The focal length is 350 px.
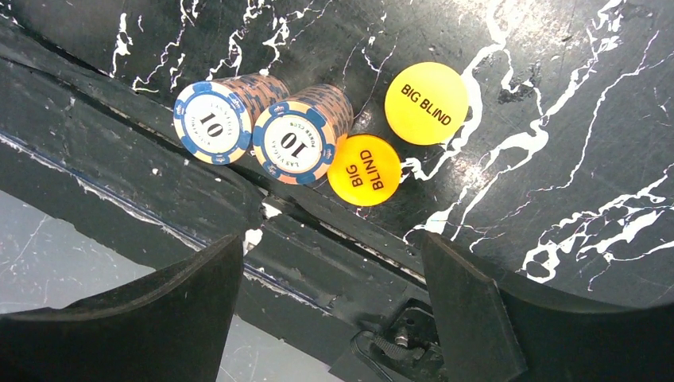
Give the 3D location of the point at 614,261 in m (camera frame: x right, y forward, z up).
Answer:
(0.181, 0.222, -0.044)

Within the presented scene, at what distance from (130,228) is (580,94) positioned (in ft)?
1.100

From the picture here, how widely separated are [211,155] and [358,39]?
0.350 ft

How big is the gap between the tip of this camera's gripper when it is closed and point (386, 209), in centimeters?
9.7

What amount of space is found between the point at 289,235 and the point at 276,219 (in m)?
0.017

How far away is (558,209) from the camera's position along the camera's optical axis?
0.709ft

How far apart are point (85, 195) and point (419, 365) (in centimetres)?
31.4

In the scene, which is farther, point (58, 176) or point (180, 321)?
point (58, 176)

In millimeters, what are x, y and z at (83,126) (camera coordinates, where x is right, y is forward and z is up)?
(-196, 263, 53)

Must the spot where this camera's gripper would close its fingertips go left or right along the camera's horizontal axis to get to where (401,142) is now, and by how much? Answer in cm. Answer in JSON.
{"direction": "right", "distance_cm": 4.2}

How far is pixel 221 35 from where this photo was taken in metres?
0.213

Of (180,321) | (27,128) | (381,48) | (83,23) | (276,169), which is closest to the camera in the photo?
(180,321)

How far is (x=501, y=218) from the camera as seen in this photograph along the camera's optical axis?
0.225 meters

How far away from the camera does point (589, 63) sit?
18.2 cm

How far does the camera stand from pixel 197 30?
0.702 feet

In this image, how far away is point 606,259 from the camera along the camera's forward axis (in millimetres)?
223

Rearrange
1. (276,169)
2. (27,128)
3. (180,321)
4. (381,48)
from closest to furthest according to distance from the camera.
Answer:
(180,321) → (276,169) → (381,48) → (27,128)

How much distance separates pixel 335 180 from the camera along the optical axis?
0.764 ft

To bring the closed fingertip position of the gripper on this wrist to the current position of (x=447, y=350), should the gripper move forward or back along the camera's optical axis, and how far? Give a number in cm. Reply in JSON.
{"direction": "back", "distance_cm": 3.4}

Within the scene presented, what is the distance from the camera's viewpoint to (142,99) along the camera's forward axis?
242mm

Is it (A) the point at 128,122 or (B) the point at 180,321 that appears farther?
(A) the point at 128,122

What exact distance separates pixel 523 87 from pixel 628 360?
0.178m

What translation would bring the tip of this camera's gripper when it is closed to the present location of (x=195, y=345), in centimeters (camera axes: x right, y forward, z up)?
(-3.9, -5.2, -2.4)

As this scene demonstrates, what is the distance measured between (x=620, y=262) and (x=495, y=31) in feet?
0.555

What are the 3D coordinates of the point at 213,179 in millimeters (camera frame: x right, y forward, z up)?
(-94, 260, 11)

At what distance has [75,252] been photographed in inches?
12.40

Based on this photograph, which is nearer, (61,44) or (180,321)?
(180,321)
